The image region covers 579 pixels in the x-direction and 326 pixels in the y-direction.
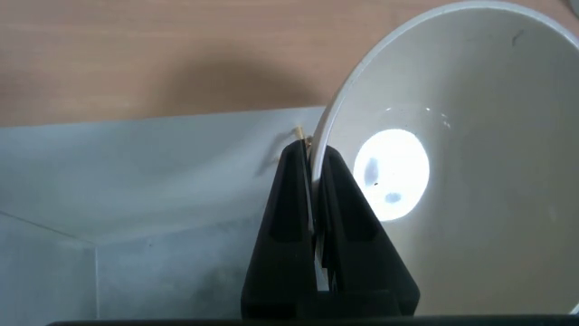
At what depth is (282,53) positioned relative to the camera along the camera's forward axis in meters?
0.214

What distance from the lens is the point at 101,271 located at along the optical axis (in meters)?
0.777

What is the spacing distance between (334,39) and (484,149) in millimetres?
131

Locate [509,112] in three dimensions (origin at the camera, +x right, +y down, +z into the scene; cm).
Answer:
(11.1, -2.7, 14.8)

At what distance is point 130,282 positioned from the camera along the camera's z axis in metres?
0.790

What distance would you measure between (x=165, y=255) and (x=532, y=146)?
0.877 metres

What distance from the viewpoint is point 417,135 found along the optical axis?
16.3 centimetres

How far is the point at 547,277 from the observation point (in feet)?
0.424

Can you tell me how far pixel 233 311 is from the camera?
83.6 cm

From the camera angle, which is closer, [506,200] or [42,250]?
[506,200]

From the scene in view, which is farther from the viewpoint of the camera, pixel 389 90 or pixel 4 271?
pixel 4 271

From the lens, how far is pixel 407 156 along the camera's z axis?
165 mm

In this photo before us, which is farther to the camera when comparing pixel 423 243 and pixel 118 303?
pixel 118 303

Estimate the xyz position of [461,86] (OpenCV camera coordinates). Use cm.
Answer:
(8.6, -4.0, 14.7)

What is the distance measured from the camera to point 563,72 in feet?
0.417

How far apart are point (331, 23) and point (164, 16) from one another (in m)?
0.123

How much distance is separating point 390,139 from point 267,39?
0.364ft
